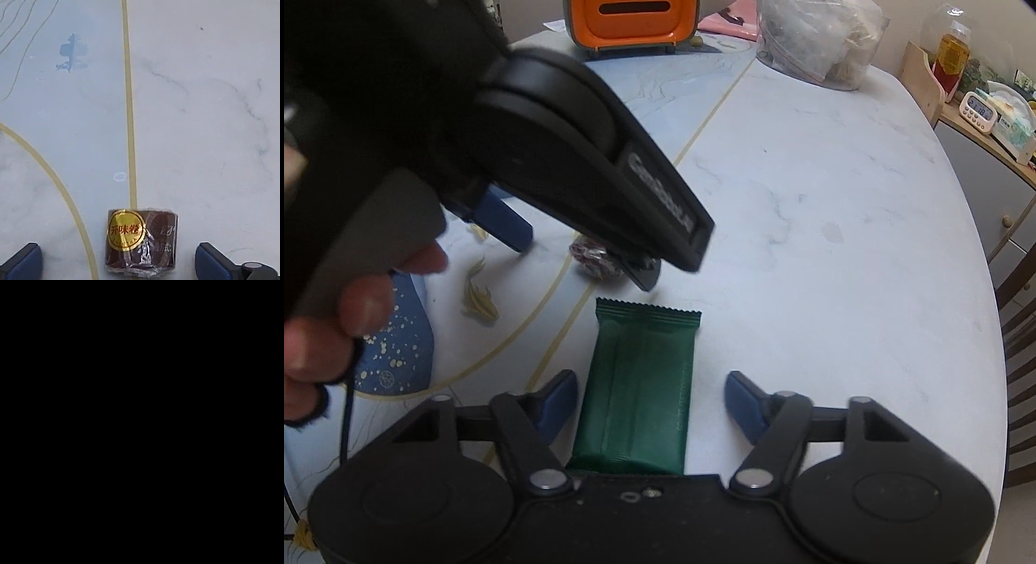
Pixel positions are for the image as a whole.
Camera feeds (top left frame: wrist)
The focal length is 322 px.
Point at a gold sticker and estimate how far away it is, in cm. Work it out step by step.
Location: (126, 230)
Edges: (126, 209), (126, 250)
Size in the image = 250 - 209 = 41 px
True size ≈ 1.9 cm
Depth = focal length · true size / size in the image = 322 · 1.9 / 41 = 14.9 cm
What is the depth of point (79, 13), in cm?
23.0
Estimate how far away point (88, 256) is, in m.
0.16
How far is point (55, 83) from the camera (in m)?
0.20
